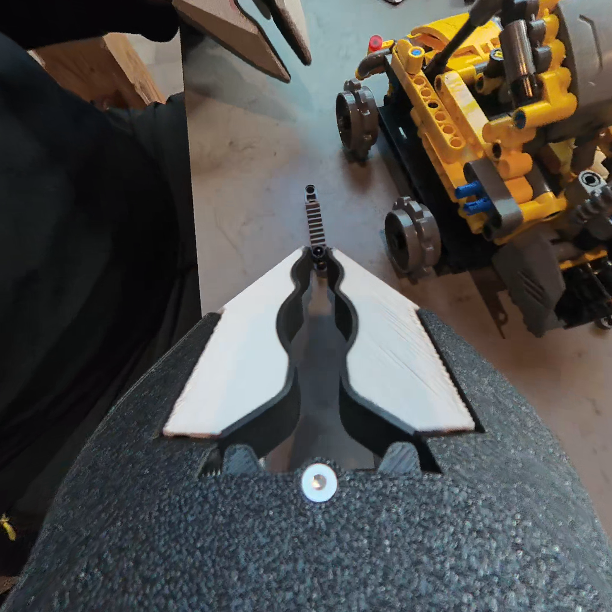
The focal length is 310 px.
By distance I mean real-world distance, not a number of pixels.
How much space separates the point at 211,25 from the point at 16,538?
14.87 inches

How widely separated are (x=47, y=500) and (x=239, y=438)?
0.884 ft

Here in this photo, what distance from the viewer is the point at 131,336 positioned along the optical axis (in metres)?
0.249

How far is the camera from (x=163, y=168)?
315mm

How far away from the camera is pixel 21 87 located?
0.195 meters

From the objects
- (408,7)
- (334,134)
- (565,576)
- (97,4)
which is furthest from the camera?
(97,4)

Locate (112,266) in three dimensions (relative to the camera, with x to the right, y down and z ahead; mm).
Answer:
(-135, -29, 226)

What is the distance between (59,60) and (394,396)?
1.199 m

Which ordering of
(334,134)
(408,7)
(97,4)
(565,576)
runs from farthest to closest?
1. (97,4)
2. (408,7)
3. (334,134)
4. (565,576)

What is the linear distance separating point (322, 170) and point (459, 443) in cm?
16.8

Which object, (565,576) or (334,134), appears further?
(334,134)

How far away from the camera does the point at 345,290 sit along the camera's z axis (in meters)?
0.104

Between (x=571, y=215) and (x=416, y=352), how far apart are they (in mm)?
82

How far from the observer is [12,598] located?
0.048 meters

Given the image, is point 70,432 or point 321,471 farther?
point 70,432

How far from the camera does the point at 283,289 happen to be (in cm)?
10.7

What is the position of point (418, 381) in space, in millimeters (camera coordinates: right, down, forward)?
(27, 18, 74)

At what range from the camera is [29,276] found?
0.187m

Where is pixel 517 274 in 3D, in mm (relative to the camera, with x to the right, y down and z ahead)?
(87, -13, 122)

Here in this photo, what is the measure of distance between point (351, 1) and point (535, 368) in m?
0.289

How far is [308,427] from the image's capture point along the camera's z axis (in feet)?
0.491

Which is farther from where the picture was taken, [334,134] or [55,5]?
[55,5]

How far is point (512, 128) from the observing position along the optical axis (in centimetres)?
9.7
